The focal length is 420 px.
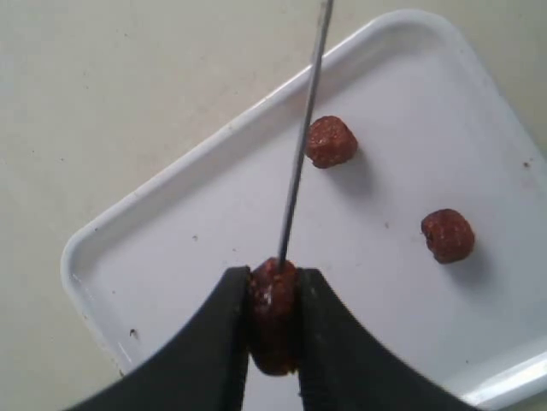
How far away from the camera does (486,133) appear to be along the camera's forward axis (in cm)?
20.4

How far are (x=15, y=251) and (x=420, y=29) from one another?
27.6 centimetres

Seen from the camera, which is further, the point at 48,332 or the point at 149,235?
the point at 48,332

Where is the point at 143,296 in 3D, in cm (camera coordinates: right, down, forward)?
(-7.9, 6.7, 25.9)

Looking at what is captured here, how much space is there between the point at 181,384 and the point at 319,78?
17.7 cm

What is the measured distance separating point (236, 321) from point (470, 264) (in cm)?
16.6

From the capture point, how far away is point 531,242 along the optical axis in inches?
8.09

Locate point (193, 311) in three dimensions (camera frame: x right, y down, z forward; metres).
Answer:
(-0.047, 0.075, 0.252)

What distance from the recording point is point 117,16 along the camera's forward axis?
9.52 inches

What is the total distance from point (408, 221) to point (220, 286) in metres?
0.141

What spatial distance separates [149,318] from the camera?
0.260 m

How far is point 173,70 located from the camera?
23.8 cm

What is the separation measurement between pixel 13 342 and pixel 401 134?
28.5 cm

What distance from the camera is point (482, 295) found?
214 millimetres

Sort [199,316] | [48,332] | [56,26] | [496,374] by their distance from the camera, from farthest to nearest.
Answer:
[48,332]
[56,26]
[496,374]
[199,316]

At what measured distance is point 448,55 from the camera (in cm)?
20.2

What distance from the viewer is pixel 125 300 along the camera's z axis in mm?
262

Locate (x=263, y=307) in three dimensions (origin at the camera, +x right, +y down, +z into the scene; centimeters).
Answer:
(-0.2, 3.0, 10.3)

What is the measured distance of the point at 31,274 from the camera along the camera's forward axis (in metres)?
0.278

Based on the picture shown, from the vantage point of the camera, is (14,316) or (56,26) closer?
(56,26)

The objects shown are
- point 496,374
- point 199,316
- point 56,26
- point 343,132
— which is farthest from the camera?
point 56,26

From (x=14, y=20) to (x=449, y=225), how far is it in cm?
27.3

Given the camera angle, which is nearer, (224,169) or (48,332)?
(224,169)
